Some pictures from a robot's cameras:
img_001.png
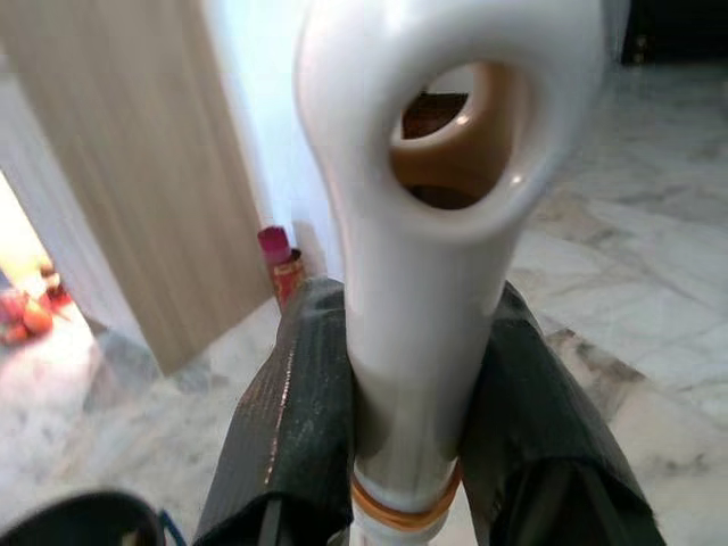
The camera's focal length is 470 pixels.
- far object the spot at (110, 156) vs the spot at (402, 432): The spot at (110, 156).
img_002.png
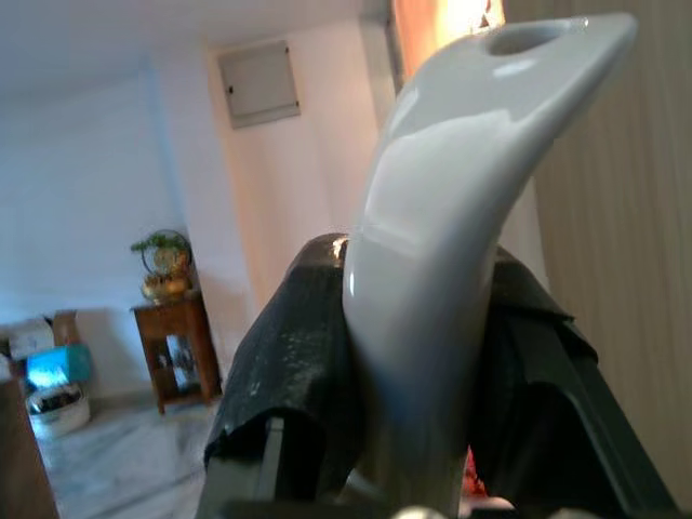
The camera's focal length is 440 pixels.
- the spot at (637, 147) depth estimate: 0.762m.
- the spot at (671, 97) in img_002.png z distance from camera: 0.748m.
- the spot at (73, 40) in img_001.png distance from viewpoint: 0.902m.
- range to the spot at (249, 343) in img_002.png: 0.062m.
